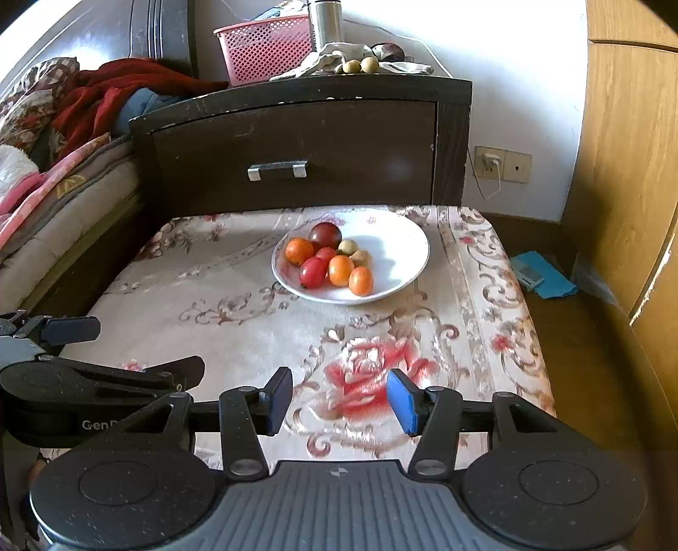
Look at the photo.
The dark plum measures 4.1 cm across.
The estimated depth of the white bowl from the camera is 37.5 cm.
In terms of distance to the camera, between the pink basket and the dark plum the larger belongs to the pink basket.
